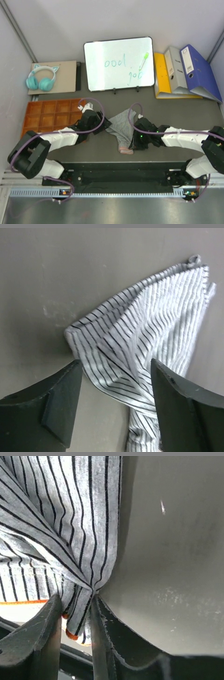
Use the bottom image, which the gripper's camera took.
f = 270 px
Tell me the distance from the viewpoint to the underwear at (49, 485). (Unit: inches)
4.5

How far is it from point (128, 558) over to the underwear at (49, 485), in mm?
50

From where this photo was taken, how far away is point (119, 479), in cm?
10.6

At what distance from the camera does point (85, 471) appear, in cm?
10.3

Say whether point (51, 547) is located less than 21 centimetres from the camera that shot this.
Yes.

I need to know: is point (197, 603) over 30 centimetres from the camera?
No.

